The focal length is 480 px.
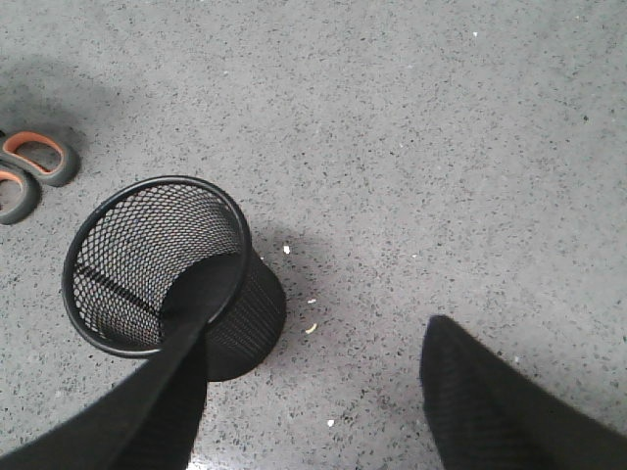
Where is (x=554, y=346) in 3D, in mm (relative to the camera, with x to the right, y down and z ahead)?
(132, 67, 269)

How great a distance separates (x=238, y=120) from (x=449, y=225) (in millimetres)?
179

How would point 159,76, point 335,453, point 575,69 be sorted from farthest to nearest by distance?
point 159,76, point 575,69, point 335,453

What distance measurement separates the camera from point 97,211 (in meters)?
0.236

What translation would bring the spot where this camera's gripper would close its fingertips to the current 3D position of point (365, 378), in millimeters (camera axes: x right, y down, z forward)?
(27, 56, 158)

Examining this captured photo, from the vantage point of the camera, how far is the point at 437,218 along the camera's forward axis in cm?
31.4

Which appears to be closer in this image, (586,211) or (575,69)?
(586,211)

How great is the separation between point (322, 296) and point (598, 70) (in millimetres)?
255

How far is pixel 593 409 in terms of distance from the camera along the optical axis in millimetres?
253

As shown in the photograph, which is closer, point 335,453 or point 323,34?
point 335,453

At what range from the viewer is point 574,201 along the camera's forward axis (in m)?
0.305

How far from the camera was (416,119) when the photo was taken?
0.351 meters

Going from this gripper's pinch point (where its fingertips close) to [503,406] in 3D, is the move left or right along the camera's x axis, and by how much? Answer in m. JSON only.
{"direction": "right", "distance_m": 0.028}

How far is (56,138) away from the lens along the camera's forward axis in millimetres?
386

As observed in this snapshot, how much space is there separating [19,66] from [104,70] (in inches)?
3.50

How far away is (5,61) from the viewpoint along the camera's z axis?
445mm

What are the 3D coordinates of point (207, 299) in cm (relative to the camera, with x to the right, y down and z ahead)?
(-6.9, 4.7, 30.2)

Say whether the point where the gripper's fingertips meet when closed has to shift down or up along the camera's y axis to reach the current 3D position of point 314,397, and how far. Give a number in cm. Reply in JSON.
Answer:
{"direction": "down", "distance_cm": 6.7}

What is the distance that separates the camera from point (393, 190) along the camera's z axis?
0.327 m

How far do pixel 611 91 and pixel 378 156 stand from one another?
0.167m

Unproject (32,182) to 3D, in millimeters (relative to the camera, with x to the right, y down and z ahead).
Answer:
(-219, -33, 373)

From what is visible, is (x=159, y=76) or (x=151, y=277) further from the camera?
(x=159, y=76)

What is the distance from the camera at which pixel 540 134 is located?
330 mm

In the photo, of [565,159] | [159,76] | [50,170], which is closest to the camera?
[565,159]

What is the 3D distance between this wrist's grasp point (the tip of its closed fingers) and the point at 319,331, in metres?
0.177

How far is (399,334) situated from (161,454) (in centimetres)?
21.7
